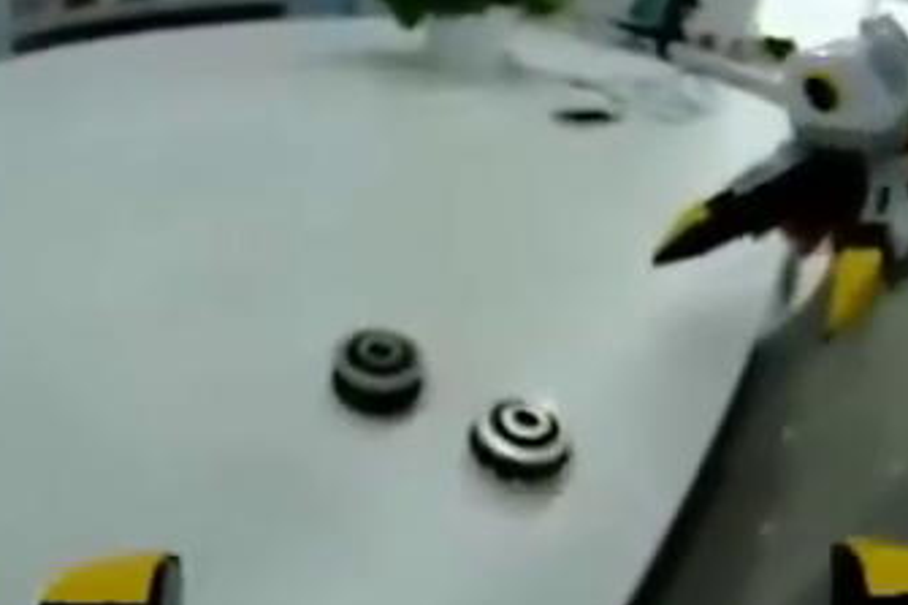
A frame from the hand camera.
> What does the small metal wheel seen at (378, 370) measure across? Give it in centimeters.
4.2cm
> Estimate the distance between the camera and the small metal wheel seen at (378, 370). Give it in centimeters.
24.9cm
